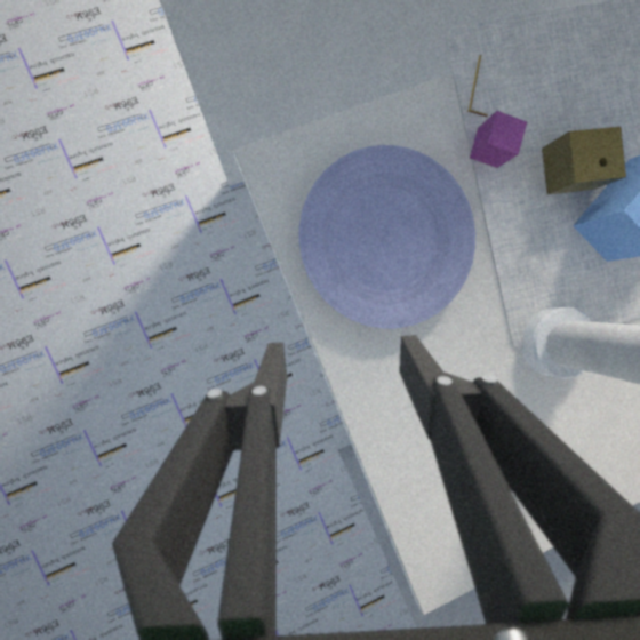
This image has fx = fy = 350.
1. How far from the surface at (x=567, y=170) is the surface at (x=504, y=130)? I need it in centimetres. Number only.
9
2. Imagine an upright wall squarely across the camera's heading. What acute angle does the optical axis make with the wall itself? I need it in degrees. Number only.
7
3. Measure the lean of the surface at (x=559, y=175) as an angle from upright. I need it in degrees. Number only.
0
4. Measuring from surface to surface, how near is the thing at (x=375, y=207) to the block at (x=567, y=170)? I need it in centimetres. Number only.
11
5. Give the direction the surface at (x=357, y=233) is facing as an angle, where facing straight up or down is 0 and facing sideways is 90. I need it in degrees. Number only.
0
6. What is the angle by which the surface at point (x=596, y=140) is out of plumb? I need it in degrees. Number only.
90
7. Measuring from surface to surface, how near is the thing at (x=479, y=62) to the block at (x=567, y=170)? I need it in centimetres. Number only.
8
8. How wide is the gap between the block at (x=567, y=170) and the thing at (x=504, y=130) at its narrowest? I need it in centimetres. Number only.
5
